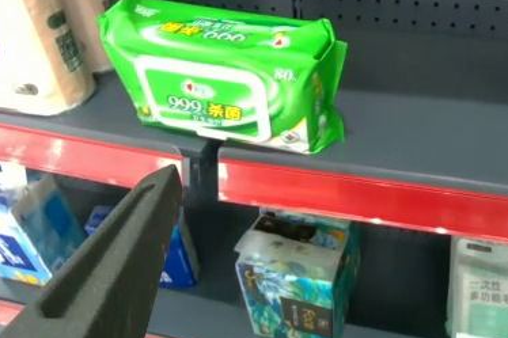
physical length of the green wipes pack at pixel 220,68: 19.2 cm
